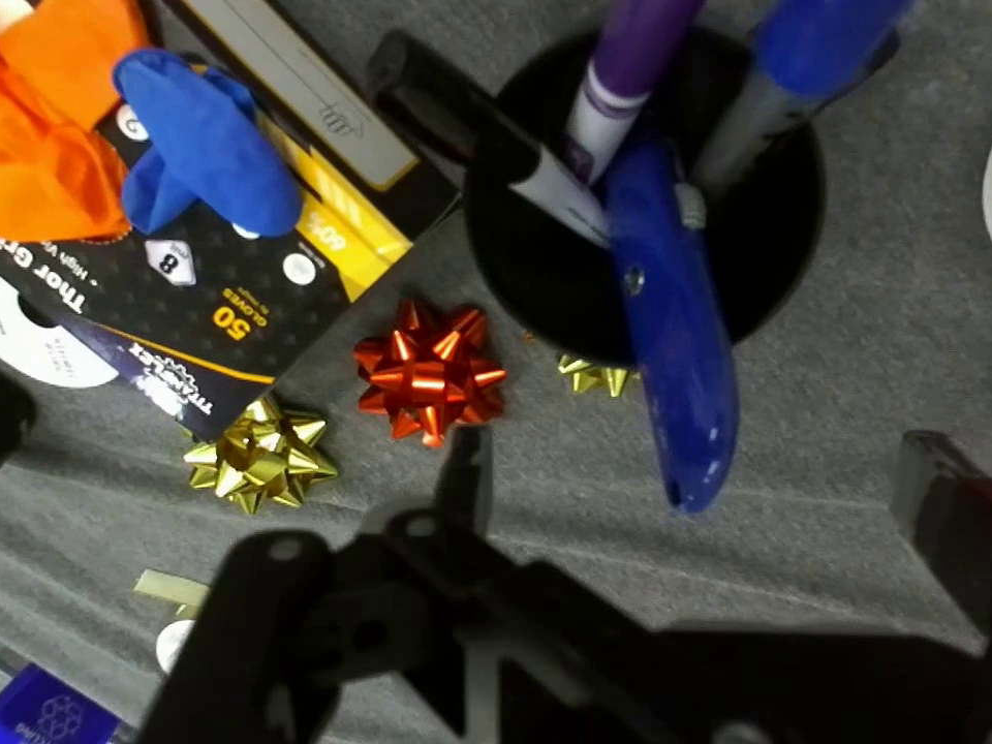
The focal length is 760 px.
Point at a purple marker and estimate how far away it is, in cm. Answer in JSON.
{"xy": [626, 53], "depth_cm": 14.0}
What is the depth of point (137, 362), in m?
0.283
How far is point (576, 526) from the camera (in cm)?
36.7
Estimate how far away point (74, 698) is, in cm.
170.2
